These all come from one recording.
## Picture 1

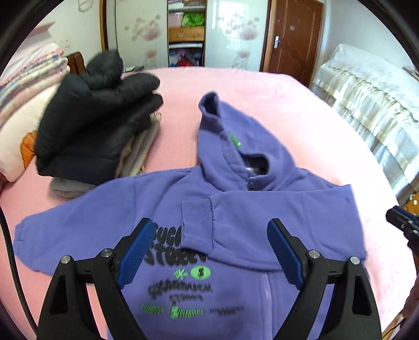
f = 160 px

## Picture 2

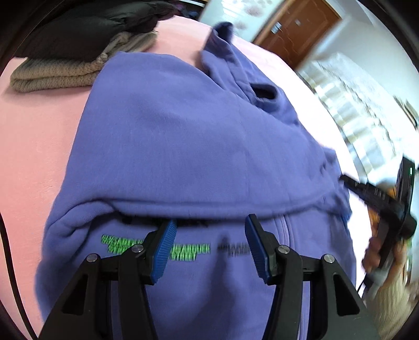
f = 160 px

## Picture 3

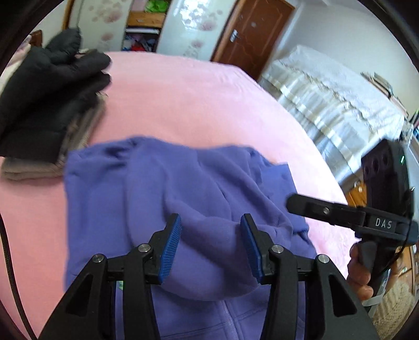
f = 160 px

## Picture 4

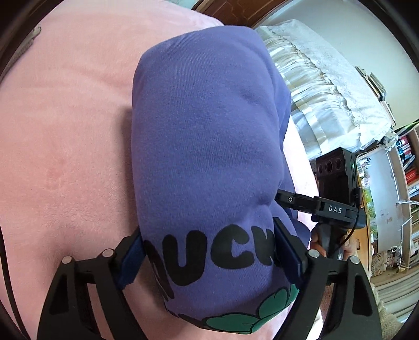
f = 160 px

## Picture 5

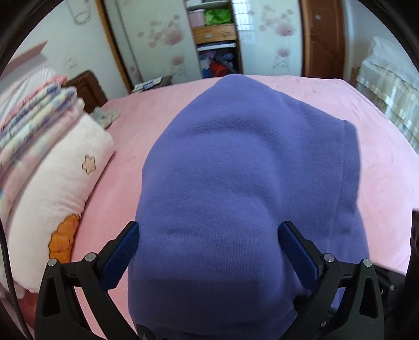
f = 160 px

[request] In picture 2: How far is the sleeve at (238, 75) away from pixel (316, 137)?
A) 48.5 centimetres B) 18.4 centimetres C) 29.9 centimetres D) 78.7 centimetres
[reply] C
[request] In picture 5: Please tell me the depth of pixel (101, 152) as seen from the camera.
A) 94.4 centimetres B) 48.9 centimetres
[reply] B
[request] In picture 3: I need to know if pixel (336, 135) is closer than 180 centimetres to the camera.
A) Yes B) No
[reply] A
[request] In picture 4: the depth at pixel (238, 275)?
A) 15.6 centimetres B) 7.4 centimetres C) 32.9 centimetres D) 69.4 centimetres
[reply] B
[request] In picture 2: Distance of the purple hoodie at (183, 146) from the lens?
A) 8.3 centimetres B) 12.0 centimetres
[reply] B
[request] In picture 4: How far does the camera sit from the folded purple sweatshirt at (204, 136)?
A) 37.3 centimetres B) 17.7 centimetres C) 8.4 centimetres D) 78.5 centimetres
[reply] C
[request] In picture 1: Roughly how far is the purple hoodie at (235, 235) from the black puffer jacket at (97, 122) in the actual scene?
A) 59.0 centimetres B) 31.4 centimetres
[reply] B
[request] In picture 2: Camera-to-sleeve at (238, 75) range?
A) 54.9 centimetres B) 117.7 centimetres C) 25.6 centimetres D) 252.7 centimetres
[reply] C
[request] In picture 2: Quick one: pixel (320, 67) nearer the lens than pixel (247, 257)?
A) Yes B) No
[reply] B
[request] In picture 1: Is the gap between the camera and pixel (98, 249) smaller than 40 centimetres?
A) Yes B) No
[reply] A
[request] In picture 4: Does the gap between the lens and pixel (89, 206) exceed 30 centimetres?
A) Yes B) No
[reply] B
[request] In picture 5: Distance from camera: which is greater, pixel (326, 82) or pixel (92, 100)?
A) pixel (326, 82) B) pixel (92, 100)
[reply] B
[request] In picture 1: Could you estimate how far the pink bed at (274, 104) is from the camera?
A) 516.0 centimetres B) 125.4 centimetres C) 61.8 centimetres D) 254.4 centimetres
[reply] C
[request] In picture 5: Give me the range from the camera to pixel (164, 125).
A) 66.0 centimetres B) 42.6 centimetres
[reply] A
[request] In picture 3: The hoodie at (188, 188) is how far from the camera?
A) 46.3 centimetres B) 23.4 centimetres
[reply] B
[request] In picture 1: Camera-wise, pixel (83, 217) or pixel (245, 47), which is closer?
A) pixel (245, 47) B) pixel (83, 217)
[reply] B
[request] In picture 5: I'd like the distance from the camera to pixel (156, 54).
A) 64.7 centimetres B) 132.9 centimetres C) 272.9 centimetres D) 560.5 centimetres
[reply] B
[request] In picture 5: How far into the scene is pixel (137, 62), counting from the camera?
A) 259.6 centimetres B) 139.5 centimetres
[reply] B
